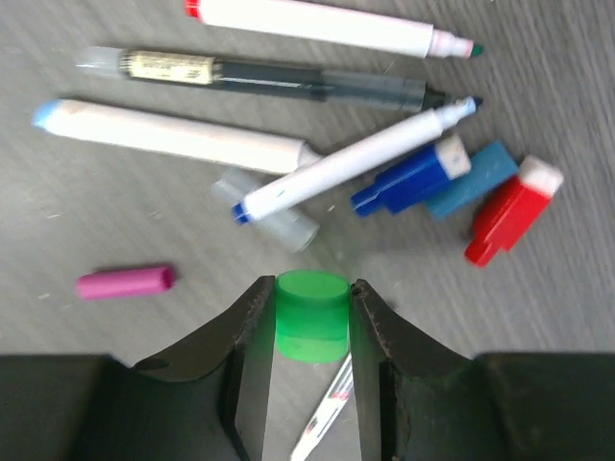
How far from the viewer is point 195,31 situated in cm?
13.2

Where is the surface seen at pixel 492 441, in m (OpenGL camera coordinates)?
(0.014, -0.016, -0.030)

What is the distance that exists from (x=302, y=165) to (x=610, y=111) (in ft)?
0.316

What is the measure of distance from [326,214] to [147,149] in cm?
6.7

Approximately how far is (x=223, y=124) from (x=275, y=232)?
0.142 feet

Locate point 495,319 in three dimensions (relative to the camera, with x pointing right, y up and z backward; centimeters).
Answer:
(7.8, -3.7, -16.9)

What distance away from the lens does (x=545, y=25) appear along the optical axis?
0.377ft

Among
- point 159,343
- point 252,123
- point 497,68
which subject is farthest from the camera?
point 159,343

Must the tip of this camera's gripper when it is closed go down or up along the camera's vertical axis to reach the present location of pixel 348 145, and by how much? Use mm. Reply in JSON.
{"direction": "up", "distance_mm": 49}

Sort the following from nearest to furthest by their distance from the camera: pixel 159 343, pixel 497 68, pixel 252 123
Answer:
1. pixel 497 68
2. pixel 252 123
3. pixel 159 343

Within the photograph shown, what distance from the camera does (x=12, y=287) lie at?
8.13 inches

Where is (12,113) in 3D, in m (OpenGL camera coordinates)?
(-0.110, 0.043, -0.157)

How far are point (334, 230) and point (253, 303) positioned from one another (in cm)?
5.5

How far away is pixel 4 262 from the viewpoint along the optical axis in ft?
0.651

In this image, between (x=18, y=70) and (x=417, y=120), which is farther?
(x=18, y=70)

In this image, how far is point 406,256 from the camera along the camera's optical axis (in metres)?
0.161

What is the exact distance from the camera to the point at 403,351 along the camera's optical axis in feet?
0.263

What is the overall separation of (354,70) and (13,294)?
197mm

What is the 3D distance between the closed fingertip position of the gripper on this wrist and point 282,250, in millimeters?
26

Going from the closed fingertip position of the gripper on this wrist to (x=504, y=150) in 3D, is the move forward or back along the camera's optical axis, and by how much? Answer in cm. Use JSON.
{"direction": "back", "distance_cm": 2.1}

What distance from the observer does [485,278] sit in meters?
0.160

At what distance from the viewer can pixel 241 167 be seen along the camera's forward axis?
150 mm

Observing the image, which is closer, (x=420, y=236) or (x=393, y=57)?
(x=393, y=57)

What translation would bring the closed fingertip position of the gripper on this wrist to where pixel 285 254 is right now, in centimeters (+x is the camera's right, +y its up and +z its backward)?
(-1.0, 1.0, -2.1)

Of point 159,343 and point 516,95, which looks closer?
point 516,95

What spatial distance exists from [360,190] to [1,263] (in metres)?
0.174

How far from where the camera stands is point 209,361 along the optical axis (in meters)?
0.076
